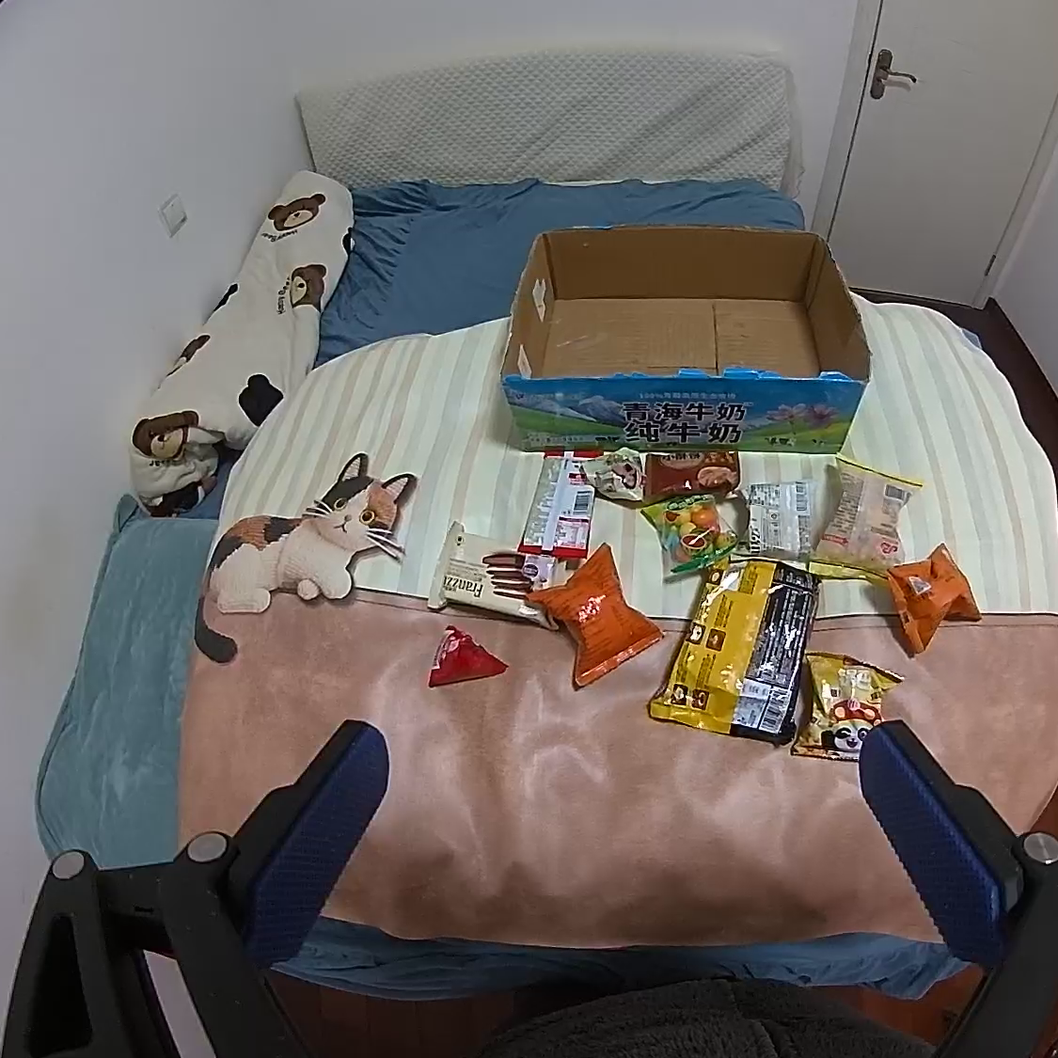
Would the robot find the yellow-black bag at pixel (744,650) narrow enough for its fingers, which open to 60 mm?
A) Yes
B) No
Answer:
B)
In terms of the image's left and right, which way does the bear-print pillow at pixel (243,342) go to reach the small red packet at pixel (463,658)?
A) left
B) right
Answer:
B)
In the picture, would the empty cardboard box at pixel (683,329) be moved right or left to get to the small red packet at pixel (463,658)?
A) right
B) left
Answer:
B)
